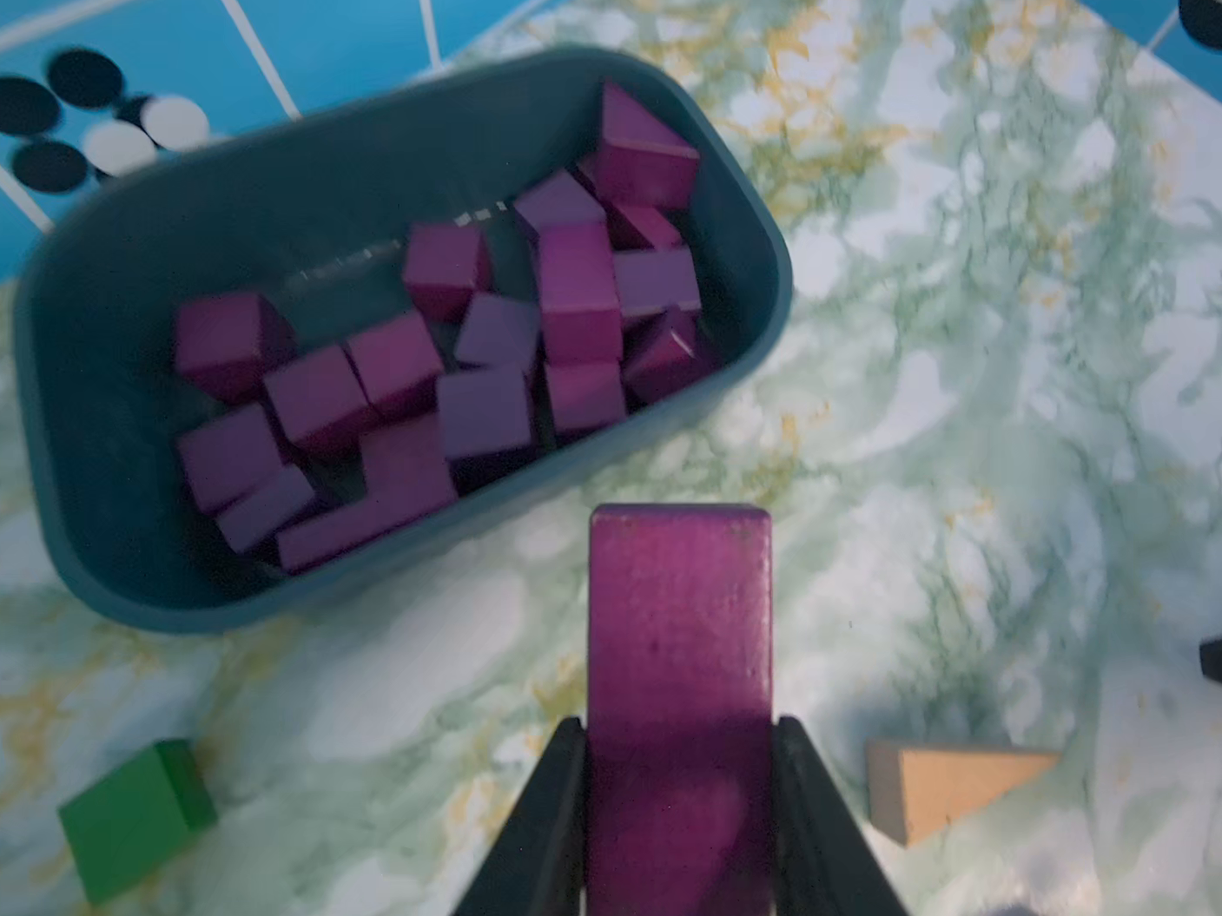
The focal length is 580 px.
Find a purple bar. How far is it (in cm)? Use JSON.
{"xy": [231, 452], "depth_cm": 20.7}
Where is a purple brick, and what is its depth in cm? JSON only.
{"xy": [677, 807], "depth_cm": 8.7}
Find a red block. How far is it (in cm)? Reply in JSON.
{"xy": [319, 401], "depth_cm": 21.7}
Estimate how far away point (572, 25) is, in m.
0.349
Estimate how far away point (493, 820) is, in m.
0.201
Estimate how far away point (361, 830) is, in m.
0.197
